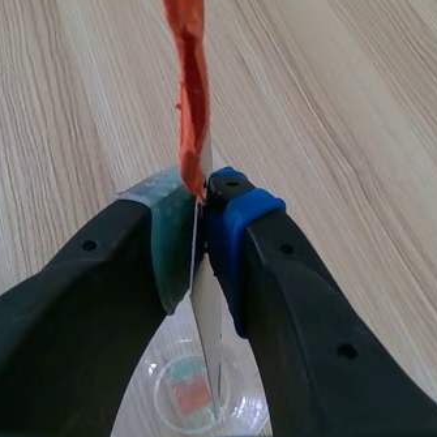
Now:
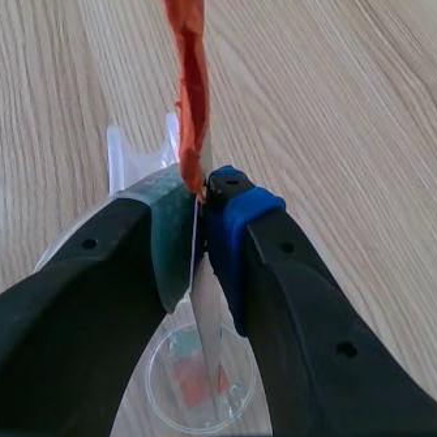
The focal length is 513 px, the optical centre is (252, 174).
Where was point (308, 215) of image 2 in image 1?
hidden
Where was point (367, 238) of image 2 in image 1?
hidden
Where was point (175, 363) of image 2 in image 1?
[174, 384]
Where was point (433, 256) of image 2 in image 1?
[354, 303]
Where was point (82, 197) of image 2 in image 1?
hidden
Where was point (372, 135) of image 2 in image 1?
[314, 210]
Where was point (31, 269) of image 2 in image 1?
hidden
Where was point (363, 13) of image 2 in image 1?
[310, 109]
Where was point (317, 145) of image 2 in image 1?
hidden
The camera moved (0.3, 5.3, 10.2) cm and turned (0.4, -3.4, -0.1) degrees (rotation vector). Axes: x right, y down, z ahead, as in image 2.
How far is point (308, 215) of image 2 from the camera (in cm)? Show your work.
Match in image 1: hidden, so can't triangulate
Depth ≈ 26.4 cm
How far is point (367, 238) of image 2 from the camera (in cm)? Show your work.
Match in image 1: hidden, so can't triangulate
Depth ≈ 25.8 cm
